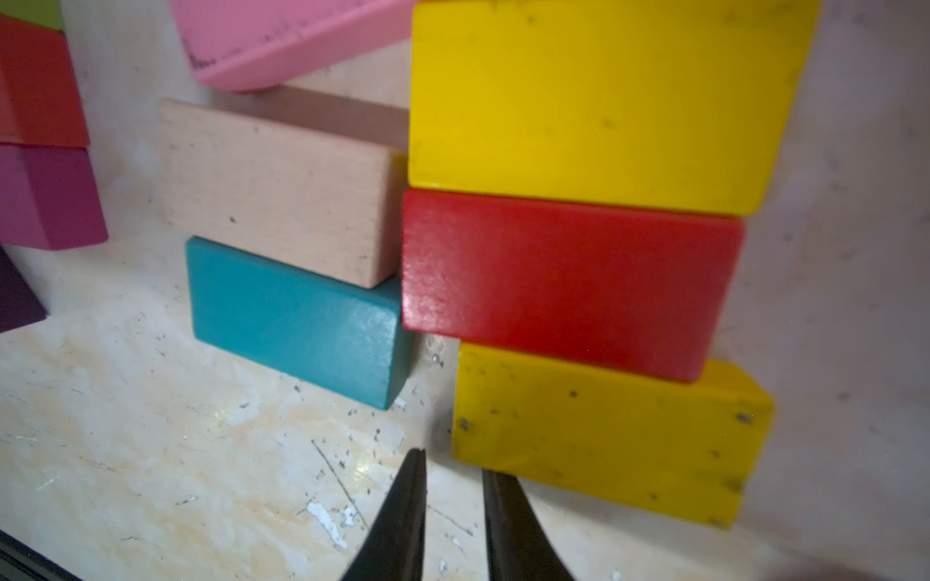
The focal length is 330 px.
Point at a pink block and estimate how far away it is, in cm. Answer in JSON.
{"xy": [253, 43], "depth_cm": 6.7}
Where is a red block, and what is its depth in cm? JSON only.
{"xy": [598, 285], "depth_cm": 6.2}
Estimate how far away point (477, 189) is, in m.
0.06
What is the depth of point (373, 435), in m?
0.11
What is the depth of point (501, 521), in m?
0.07
